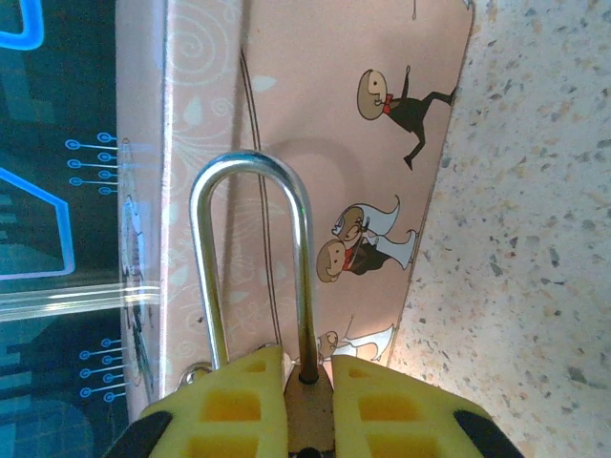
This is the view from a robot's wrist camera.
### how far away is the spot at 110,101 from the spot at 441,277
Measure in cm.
I'd say 50 cm.

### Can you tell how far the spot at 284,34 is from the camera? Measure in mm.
Around 82 mm.

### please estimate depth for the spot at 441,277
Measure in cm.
It's 12 cm away.

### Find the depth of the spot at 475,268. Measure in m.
About 0.11 m from the camera.

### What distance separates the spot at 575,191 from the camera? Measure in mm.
Close to 87 mm.

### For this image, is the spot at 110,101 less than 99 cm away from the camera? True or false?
true

